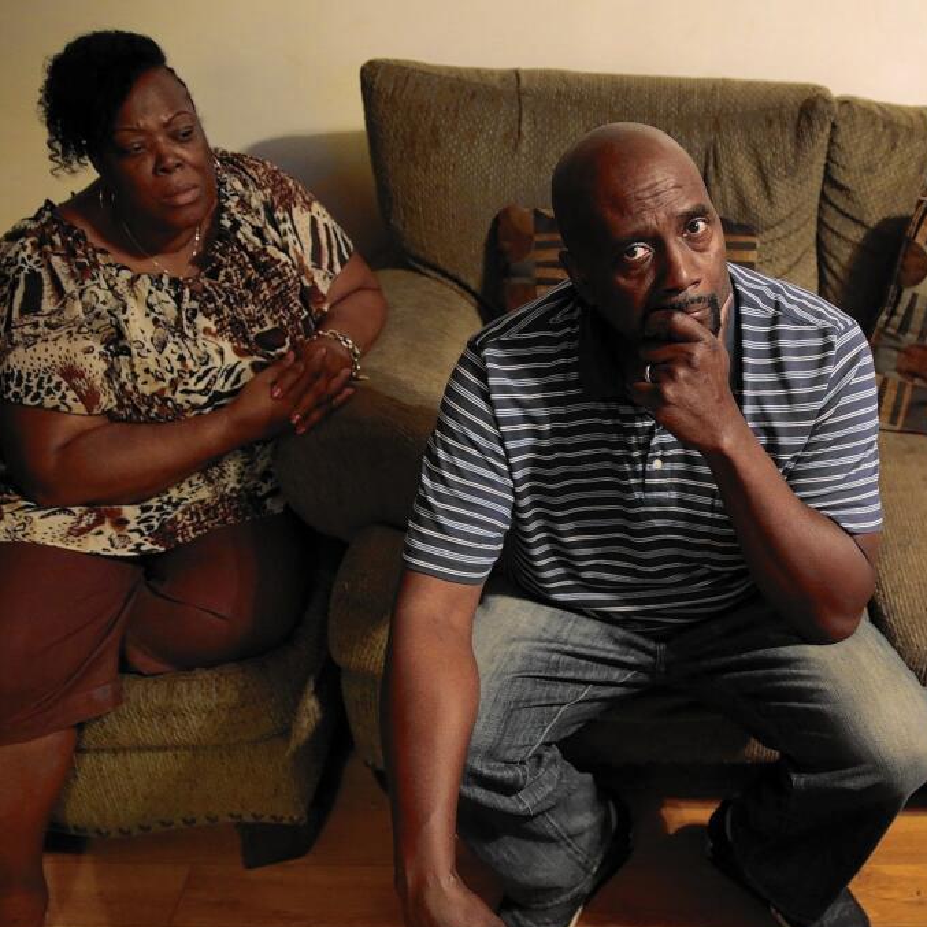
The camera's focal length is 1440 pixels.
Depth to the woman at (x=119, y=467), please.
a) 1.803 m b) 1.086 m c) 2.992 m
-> a
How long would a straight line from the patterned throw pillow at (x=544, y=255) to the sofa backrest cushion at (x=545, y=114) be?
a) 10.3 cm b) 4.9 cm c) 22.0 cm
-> c
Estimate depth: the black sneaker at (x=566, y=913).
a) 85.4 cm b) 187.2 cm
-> b
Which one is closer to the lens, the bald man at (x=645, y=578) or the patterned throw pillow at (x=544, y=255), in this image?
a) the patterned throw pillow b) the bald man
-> b
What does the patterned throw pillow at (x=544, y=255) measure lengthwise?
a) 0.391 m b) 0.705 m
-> a
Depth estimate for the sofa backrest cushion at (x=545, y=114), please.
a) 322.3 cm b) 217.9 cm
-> b
